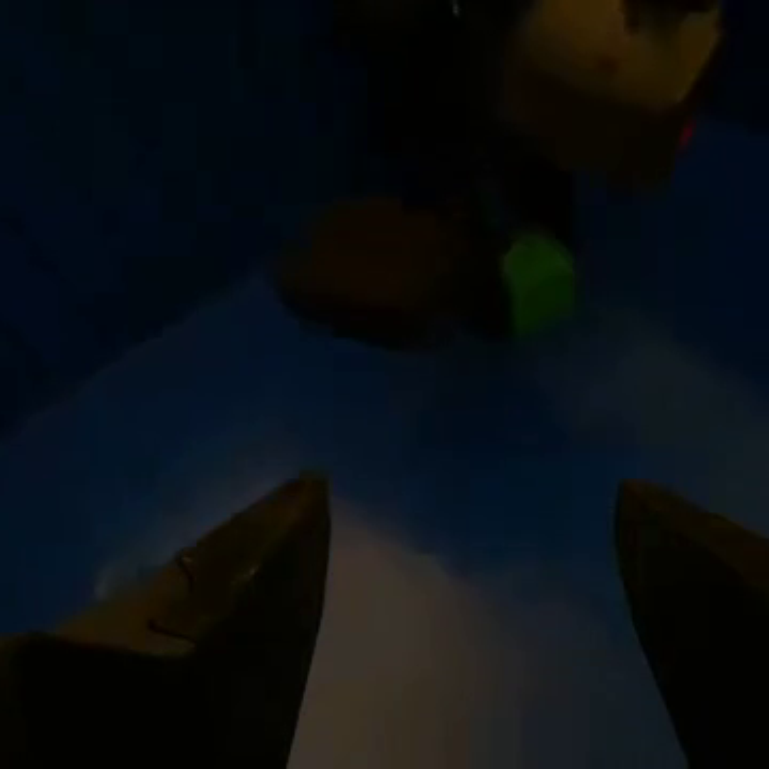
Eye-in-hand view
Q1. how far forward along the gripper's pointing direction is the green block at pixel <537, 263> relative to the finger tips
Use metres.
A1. 0.193 metres

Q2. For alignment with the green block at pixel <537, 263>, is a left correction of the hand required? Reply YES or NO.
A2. NO

